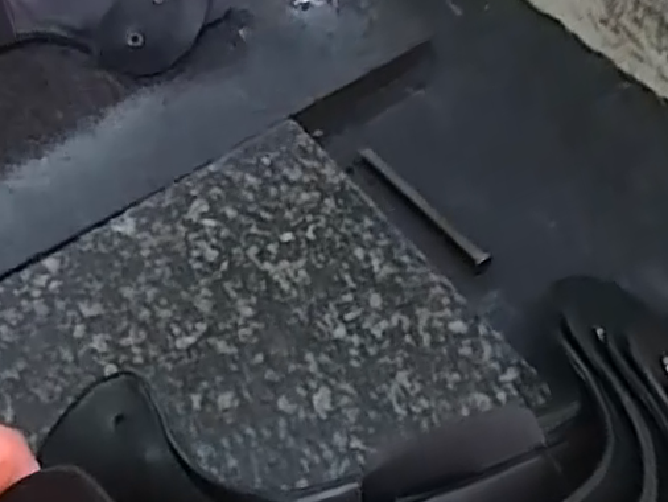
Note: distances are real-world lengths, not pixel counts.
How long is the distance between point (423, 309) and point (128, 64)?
0.684 ft

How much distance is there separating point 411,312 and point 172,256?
0.108 m

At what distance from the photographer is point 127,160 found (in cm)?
40.8

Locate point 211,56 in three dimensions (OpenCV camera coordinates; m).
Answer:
(-0.065, -0.105, 0.446)

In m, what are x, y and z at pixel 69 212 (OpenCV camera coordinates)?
(-0.125, -0.018, 0.390)

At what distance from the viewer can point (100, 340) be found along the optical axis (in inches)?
13.81

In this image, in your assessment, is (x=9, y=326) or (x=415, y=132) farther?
(x=415, y=132)

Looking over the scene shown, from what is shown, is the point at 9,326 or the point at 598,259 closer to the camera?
the point at 9,326

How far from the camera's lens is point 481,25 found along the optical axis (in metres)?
0.490

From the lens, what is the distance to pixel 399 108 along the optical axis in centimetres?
45.9

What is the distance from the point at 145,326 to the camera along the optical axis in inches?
14.05

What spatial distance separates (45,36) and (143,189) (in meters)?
0.124

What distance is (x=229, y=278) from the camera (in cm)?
37.2

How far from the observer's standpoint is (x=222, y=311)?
0.362 meters

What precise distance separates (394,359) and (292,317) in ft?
0.150

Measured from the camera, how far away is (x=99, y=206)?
1.280 feet

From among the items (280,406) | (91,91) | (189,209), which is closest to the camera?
(280,406)

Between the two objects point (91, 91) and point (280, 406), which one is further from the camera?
point (91, 91)

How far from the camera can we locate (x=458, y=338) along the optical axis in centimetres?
36.6

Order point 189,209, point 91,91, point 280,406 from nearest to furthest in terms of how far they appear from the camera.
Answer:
point 280,406
point 189,209
point 91,91

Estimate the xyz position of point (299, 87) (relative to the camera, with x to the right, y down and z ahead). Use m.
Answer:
(-0.018, -0.086, 0.441)

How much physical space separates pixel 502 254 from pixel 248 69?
0.162 metres

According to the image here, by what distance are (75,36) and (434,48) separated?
20.0 cm
